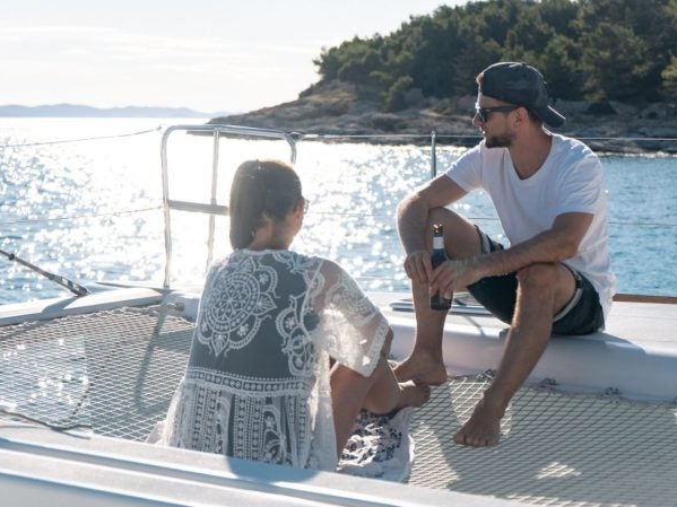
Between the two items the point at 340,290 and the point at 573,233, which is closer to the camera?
the point at 340,290

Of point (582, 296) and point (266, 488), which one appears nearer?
point (266, 488)

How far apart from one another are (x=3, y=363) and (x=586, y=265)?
1.70 meters

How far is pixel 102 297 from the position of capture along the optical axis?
14.7ft

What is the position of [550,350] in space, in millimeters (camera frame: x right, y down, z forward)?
(596, 272, 3566)

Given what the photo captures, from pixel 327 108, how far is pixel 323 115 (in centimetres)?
135

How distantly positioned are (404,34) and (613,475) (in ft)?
228

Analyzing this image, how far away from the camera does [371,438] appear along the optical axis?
2.91 m

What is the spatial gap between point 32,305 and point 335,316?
2.00m

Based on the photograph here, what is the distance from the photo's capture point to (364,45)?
71616 millimetres

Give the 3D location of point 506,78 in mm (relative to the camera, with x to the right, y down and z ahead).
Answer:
(447, -465, 3378)

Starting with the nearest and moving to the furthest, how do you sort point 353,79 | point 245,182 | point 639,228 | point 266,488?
point 266,488 → point 245,182 → point 639,228 → point 353,79

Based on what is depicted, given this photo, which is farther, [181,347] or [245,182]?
[181,347]

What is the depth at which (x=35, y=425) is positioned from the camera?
2.56m

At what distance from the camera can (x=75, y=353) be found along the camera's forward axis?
382 centimetres

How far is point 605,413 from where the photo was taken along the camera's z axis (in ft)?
10.8

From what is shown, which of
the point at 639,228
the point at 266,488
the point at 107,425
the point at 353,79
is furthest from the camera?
the point at 353,79

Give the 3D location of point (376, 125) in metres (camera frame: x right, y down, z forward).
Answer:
(1.77, -5.89, 58.68)

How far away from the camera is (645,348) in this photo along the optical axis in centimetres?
355

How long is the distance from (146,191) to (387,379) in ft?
118

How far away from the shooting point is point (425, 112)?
6159 cm

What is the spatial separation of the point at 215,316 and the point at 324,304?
0.73ft

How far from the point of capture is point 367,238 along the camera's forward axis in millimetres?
22153
